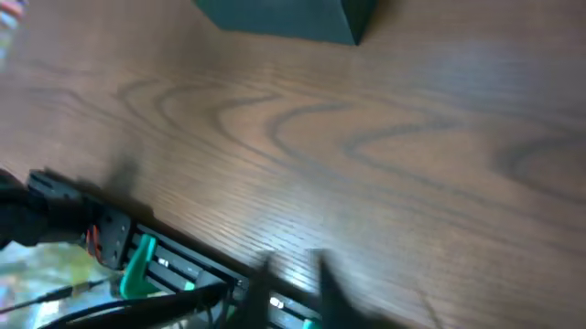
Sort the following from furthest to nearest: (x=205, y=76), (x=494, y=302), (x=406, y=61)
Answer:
(x=205, y=76) > (x=406, y=61) > (x=494, y=302)

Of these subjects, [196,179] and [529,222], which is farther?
[196,179]

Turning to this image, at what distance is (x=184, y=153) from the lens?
41.0cm

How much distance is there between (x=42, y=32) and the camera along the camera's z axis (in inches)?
25.89

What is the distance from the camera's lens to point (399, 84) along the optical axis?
11.99 inches

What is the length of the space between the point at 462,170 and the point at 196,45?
0.390 meters

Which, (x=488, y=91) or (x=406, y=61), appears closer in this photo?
(x=488, y=91)

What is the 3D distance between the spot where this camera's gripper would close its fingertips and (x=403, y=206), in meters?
0.215

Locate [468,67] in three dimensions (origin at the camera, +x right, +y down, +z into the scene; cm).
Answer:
(17.0, -9.2, 28.1)

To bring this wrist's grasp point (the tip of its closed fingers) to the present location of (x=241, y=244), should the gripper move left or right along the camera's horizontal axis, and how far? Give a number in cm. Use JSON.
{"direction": "left", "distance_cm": 5.7}

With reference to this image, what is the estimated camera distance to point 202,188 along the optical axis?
0.385 metres

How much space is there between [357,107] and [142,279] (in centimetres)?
33.2

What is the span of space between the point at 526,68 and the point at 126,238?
481 millimetres

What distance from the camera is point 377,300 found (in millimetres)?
274

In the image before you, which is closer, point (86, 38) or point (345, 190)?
point (345, 190)

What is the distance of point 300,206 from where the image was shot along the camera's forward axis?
0.324 metres

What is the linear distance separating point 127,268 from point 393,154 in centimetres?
35.3

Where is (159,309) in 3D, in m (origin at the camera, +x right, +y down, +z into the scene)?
(-0.108, 0.121, 0.243)

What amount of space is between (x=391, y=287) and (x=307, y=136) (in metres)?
0.175

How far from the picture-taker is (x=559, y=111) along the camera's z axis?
24.4 cm

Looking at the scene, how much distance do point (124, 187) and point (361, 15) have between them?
402 millimetres

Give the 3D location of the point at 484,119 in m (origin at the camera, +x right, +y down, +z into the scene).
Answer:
(0.176, -0.040, 0.266)

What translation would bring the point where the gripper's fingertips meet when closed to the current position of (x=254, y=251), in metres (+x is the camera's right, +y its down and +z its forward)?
(-0.041, 0.066, 0.242)

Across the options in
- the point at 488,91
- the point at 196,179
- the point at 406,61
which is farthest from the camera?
the point at 196,179

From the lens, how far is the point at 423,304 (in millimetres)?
258

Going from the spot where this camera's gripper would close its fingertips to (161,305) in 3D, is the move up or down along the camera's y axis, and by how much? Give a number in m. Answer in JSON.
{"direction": "down", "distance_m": 0.084}

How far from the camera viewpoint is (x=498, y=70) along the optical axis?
0.269m
